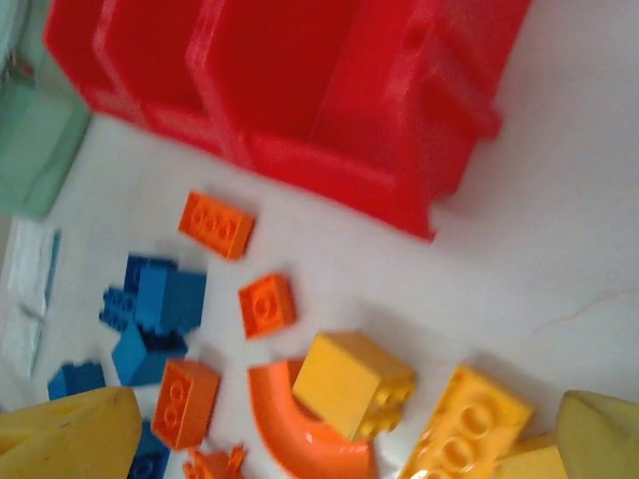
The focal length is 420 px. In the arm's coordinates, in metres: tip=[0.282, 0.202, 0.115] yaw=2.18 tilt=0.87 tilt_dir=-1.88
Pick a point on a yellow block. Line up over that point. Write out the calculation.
Yellow block: pixel (351, 383)
Spot straight below the gripper: (482, 378)
Gap right in the picture ≈ -0.049 m
Gap up in the picture ≈ -0.004 m
Picture right, in the arm's axes = (cos(yaw), sin(yaw)) = (cos(2.18), sin(2.18)) = (-0.572, 0.820)
Picture up, in the arm's axes = (-sin(yaw), cos(yaw)) = (-0.820, -0.572)
Move = gap right × picture right + gap up × picture up = -0.049 × (-0.572, 0.820) + (-0.004) × (-0.820, -0.572) = (0.031, -0.038) m
Target = tip + move = (0.282, 0.202) + (0.031, -0.038) = (0.313, 0.164) m
Distance to move = √(0.031² + (-0.038)²) = 0.049 m
Lined up to begin with (within 0.02 m)? 0.049 ≥ 0.02, so no
